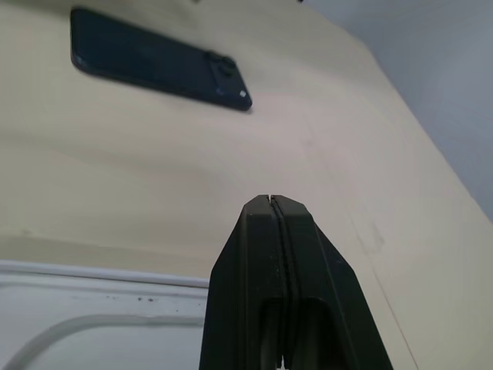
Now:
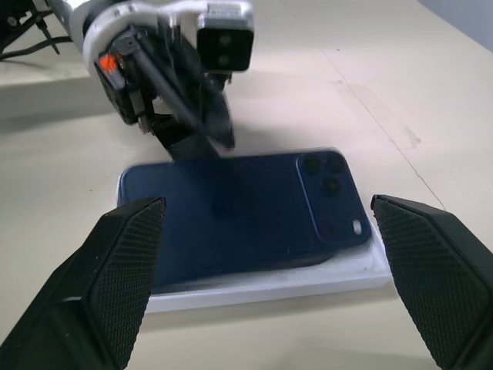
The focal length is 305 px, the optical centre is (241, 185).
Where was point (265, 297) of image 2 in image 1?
out of view
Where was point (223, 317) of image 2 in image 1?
out of view
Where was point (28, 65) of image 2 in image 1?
out of view
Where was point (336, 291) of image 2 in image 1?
out of view
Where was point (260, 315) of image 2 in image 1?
out of view
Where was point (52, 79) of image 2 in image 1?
out of view
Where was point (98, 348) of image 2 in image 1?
on the gripper
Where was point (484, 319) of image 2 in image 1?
on the gripper
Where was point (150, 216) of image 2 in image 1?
on the gripper
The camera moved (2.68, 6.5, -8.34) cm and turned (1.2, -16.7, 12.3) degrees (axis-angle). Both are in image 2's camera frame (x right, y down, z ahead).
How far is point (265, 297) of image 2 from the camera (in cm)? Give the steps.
Match in image 1: out of view, so can't triangulate
Estimated depth ≈ 19.1 cm
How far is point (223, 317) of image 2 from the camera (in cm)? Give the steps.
Match in image 1: out of view, so can't triangulate
Estimated depth ≈ 18.1 cm
